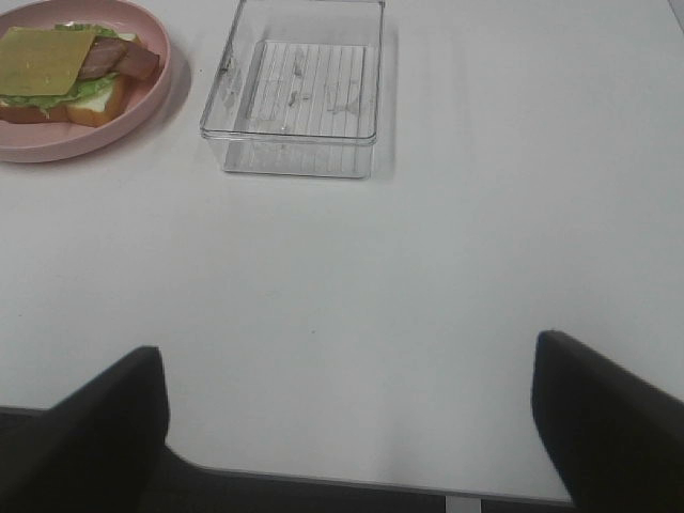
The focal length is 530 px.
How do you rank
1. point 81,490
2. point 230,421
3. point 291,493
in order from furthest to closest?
1. point 230,421
2. point 291,493
3. point 81,490

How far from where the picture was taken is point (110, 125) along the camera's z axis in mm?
423

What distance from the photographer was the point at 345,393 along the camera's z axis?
0.325 m

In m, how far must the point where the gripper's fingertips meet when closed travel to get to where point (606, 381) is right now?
0.053

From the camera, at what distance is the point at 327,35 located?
519 millimetres

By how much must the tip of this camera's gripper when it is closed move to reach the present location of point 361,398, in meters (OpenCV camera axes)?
(0.012, 0.067, 0.204)

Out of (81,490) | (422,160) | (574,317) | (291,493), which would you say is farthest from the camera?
(422,160)

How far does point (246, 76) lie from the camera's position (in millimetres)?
491

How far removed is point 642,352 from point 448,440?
13.9cm

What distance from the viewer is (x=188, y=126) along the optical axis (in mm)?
457

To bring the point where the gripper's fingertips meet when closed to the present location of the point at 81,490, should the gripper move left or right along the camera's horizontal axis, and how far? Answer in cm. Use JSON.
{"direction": "left", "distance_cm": 4.1}

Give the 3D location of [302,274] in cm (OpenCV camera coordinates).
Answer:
(-2.7, 2.6, 37.3)

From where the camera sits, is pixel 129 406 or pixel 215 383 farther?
pixel 215 383

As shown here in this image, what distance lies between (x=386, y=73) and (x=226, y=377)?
0.309m

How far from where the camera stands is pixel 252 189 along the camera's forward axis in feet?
1.370

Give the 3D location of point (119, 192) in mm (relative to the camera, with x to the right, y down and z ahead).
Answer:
(-173, -34, 418)

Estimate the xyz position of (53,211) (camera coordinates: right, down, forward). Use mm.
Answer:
(-218, -19, 408)

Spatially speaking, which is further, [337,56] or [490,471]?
[337,56]

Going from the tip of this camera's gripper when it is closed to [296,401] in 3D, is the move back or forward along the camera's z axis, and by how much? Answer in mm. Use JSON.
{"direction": "forward", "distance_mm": 203}

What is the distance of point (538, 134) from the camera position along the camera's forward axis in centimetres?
44.7

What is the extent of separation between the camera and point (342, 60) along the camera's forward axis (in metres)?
0.503

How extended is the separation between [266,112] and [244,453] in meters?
0.281

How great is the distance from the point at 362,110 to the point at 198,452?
30.0 cm

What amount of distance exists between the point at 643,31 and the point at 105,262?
528mm

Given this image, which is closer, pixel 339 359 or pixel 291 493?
pixel 291 493

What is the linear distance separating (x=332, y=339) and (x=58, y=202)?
24.1cm

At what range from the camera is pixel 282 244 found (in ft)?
1.274
